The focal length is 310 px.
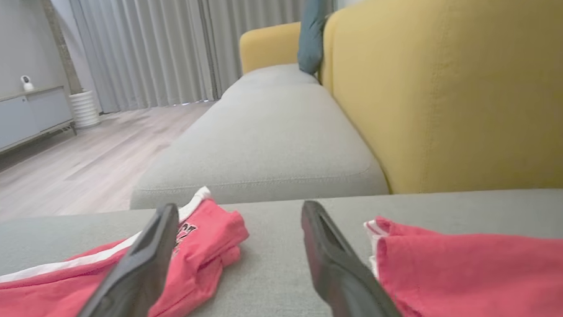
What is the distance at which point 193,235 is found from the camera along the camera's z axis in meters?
0.304

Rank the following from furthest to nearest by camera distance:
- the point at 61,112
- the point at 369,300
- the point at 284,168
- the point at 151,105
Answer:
the point at 151,105, the point at 61,112, the point at 284,168, the point at 369,300

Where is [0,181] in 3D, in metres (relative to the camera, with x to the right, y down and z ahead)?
(-1.902, 0.140, 1.799)

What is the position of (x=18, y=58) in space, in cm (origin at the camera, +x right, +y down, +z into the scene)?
(-242.2, -95.0, 256.4)

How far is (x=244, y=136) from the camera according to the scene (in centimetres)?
79.1

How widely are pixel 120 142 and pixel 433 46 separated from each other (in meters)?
2.461

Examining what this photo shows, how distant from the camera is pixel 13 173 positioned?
1900 mm

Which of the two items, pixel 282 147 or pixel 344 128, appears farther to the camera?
pixel 344 128

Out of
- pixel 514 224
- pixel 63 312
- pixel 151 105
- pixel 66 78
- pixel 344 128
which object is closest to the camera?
pixel 63 312

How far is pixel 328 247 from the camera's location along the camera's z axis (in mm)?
87

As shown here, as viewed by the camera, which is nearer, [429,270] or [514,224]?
[429,270]

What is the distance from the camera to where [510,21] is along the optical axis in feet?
1.511

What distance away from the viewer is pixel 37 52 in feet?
9.146

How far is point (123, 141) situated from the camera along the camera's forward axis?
2.395 meters

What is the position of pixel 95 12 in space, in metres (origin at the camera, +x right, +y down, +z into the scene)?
(-2.206, -1.745, 3.488)

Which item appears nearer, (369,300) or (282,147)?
(369,300)

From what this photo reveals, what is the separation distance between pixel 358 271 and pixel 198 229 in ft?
0.866

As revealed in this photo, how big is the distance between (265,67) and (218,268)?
2694mm

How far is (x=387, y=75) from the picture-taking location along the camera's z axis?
2.200 feet

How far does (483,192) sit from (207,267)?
395mm

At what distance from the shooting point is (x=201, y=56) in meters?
3.638

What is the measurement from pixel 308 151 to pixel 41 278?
1.752 feet

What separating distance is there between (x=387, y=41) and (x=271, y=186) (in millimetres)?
374
